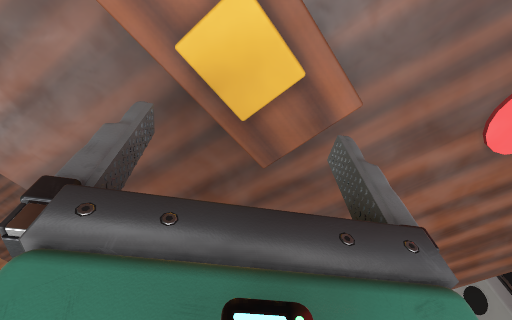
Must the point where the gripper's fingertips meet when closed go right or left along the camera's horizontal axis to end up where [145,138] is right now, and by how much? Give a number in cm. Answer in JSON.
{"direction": "left", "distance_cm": 5.4}

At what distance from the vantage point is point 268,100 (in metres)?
0.165

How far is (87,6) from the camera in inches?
6.80

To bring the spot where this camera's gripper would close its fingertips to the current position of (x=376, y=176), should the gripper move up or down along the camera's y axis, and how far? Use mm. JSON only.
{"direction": "down", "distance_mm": 25}

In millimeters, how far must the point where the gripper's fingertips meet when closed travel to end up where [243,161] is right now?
87

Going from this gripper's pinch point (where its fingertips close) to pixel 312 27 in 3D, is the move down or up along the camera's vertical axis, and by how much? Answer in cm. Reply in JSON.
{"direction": "up", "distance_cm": 6.2}

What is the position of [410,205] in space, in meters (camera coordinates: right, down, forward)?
(0.169, 0.050, 0.290)

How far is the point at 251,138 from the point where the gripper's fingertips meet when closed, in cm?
3.6

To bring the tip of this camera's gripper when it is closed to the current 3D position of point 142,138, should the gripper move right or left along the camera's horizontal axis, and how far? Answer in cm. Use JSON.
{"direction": "left", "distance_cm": 5.4}

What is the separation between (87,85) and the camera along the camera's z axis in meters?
0.203

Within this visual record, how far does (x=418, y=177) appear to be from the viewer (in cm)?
26.7

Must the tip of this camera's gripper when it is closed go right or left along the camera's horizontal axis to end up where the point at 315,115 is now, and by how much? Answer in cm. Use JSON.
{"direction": "right", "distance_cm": 4.8}

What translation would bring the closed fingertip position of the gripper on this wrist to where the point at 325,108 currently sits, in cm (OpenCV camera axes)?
(5.4, -2.0, 2.3)

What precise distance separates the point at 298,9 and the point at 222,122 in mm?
86

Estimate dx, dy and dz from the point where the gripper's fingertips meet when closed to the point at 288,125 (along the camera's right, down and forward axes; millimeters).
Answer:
(29, -9, 30)

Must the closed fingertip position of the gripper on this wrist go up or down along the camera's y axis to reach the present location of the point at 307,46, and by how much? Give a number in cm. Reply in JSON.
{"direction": "up", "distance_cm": 5.3}

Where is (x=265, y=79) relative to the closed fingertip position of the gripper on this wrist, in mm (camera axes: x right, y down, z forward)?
(11, -32, -6)

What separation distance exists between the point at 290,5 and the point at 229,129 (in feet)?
0.289

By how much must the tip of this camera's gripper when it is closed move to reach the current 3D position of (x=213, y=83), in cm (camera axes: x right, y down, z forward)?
(-2.0, -2.9, -0.6)

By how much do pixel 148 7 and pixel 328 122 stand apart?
13.5cm
